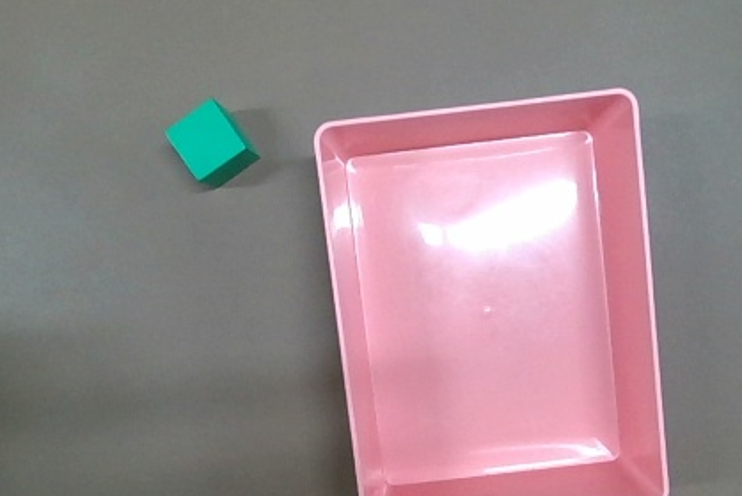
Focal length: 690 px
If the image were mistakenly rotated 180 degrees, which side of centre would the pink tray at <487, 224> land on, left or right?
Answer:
left
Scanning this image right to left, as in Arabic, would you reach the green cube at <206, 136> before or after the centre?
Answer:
after
